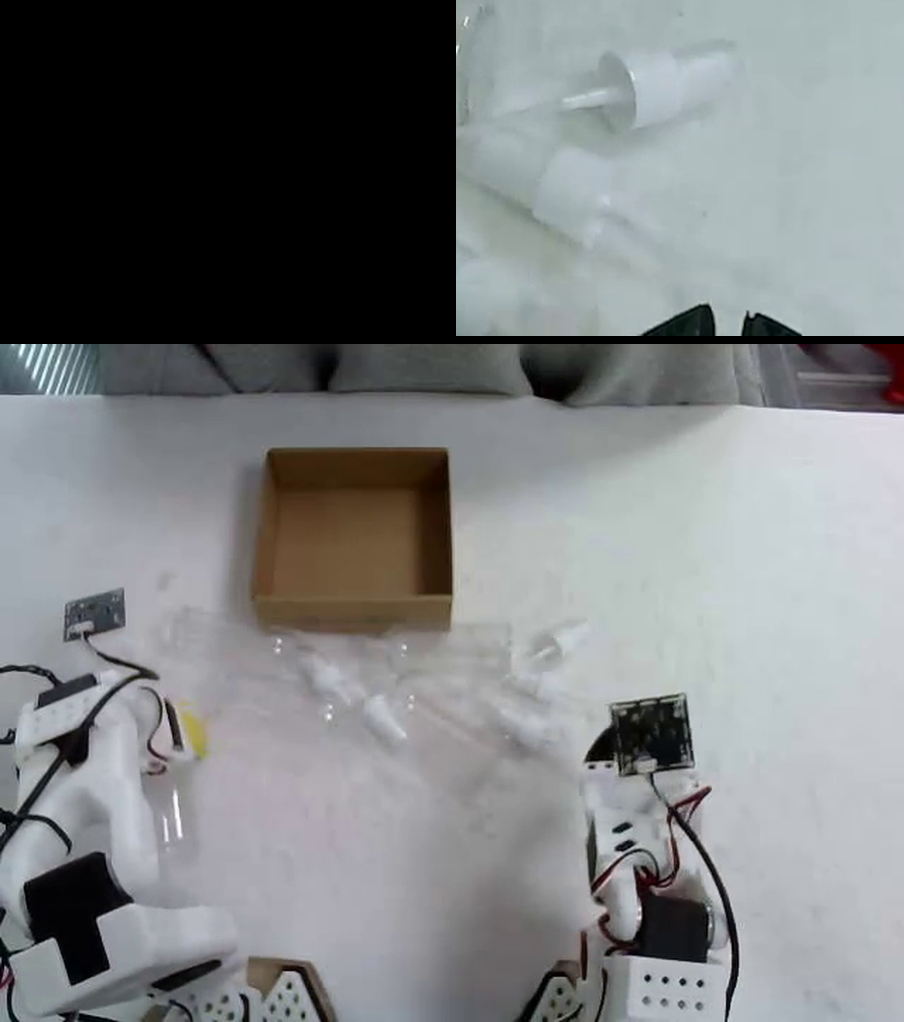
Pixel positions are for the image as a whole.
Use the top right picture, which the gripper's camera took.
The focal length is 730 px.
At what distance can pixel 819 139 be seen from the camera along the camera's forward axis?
9.37 inches

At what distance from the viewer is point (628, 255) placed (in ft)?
0.682

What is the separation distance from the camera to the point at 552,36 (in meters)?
0.250

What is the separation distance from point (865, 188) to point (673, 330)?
0.411 feet

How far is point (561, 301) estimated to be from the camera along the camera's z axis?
0.199 meters

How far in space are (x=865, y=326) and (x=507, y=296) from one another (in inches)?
3.86

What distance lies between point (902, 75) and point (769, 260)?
9.4cm

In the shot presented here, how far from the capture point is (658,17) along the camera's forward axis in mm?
260

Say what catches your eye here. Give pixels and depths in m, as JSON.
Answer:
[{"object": "spray tops", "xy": [657, 86], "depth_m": 0.217}]

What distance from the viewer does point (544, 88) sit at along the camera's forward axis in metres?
0.237

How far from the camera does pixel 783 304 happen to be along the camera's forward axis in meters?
0.204

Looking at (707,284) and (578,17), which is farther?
(578,17)

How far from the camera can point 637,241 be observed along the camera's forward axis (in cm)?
21.1

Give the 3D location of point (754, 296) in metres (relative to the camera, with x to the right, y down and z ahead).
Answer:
(0.021, 0.037, 0.205)

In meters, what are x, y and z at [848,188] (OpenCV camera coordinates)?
(0.054, 0.006, 0.229)

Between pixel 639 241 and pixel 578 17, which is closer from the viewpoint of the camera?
pixel 639 241
